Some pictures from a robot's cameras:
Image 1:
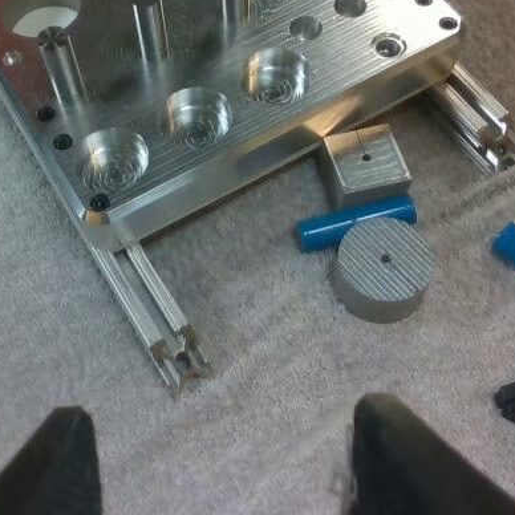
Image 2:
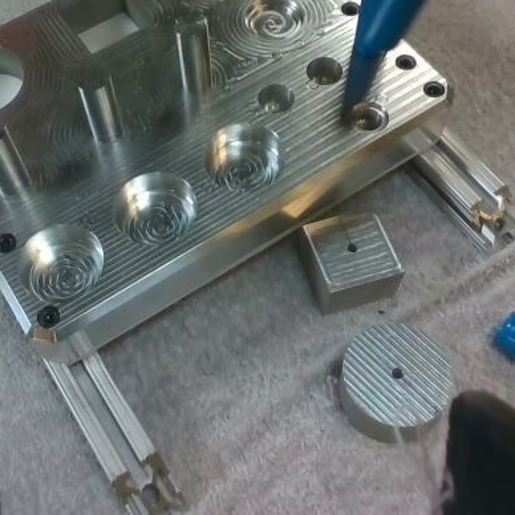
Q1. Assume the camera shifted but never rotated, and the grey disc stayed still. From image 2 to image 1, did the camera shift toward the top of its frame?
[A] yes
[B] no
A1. [B]

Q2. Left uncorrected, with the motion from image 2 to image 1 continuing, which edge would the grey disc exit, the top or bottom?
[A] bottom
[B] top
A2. [B]

